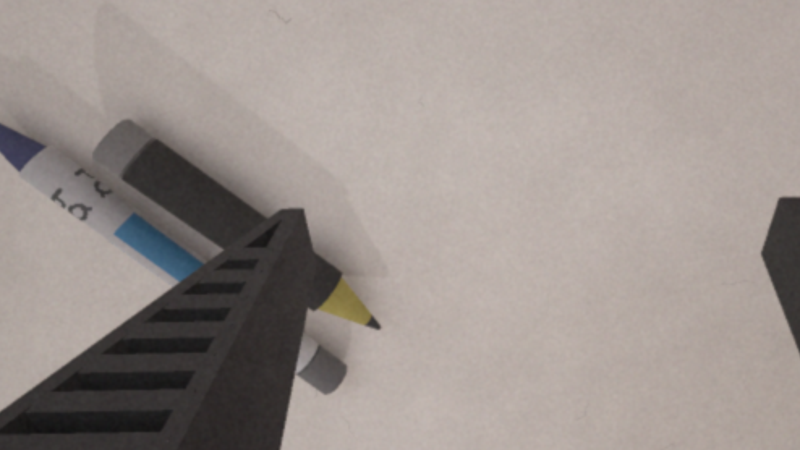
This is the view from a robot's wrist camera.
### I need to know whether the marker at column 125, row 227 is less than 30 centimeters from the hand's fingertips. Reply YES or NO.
YES.

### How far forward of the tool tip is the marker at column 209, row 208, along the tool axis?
7.1 centimeters.

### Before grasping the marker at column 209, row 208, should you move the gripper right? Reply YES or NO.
NO.

